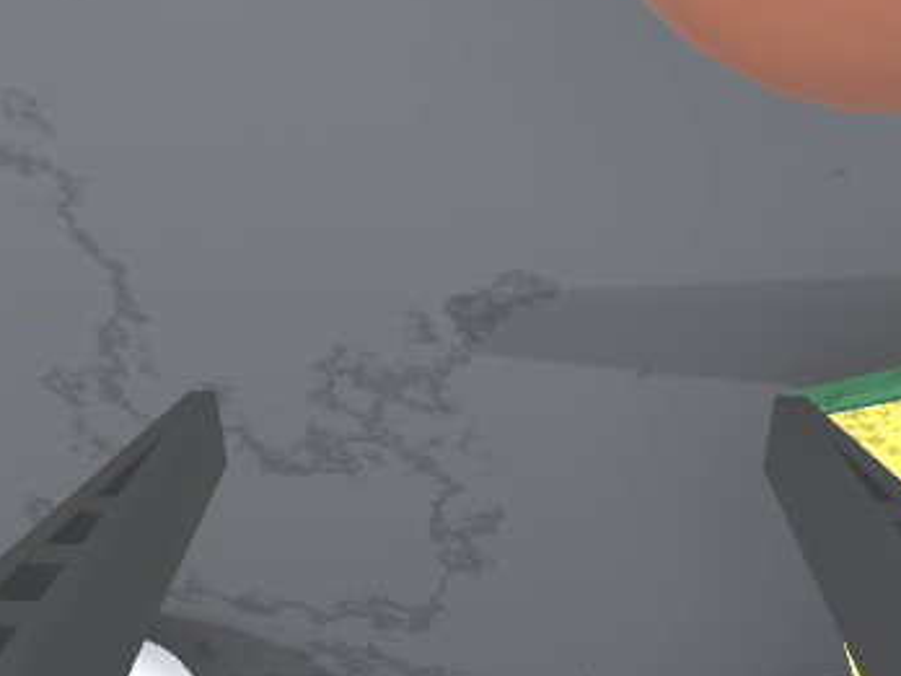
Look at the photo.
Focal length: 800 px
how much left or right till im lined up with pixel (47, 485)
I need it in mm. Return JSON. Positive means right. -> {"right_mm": -97}
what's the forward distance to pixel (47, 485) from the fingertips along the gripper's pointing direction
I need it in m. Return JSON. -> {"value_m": 0.051}
